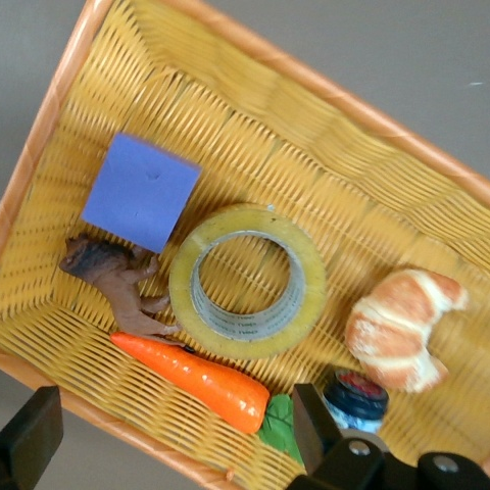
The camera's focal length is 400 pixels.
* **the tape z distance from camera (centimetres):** 26.7
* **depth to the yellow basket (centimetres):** 26.3
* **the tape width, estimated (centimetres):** 11.0
